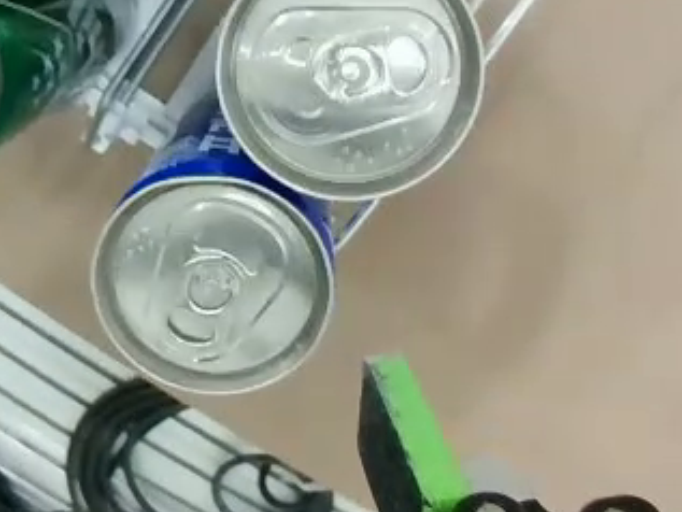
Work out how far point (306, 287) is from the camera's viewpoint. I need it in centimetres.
16.1 centimetres
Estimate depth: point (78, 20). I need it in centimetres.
19.2 centimetres
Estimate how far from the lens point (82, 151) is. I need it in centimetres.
28.9 centimetres
